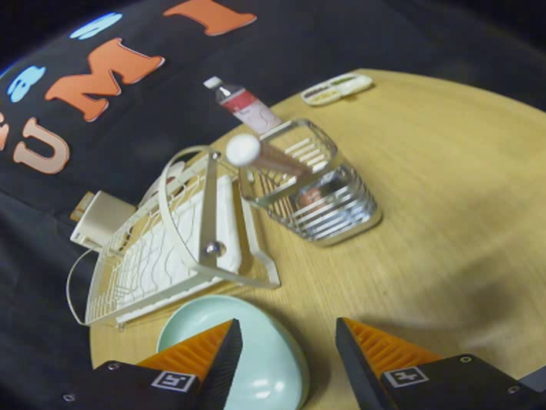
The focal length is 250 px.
- The surface at (227,77) vs the small flat white case seen at (336,88), which is nearer the lens?
- the small flat white case seen at (336,88)
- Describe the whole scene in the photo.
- A gripper with black and orange fingers reaches over a light wooden table holding a white dish rack, a metal wire basket, a pale green dish and a bottle with a red and pink label. A small pale case lies near the table's far edge. Behind the table is a dark cloth with large orange letters and some glowing blue-white shapes.
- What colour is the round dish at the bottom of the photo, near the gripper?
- The round dish is pale green.
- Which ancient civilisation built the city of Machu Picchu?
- The Inca
- Of the two, the wooden table seen at (471,205) and the spot seen at (244,103), which one is farther back?
- the spot seen at (244,103)
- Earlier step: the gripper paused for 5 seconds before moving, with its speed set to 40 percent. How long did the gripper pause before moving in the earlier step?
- The gripper paused for 5 seconds.
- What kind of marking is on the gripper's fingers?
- Black-and-white square markers
